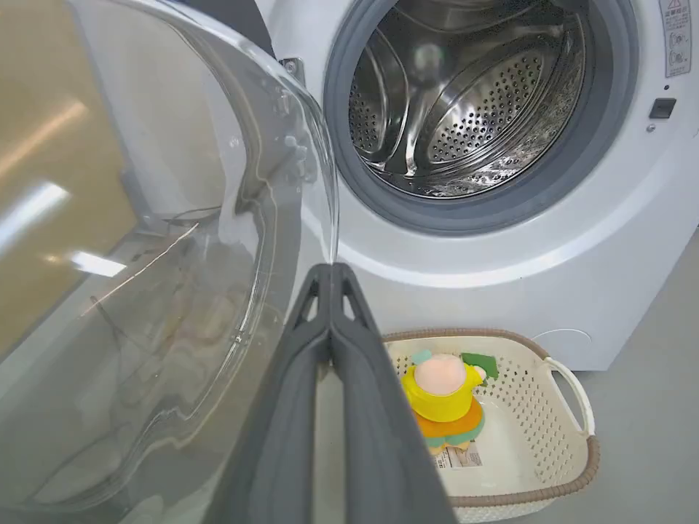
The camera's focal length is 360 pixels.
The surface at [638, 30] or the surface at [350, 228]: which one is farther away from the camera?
surface at [350, 228]
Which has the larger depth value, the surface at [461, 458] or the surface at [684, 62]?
surface at [461, 458]
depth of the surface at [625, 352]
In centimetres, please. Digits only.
70.7
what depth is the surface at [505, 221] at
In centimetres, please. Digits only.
48.9
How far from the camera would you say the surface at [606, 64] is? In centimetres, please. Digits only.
36.7
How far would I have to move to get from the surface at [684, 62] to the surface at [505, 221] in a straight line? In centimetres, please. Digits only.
24.7
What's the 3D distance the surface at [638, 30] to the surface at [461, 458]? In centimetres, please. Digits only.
59.8
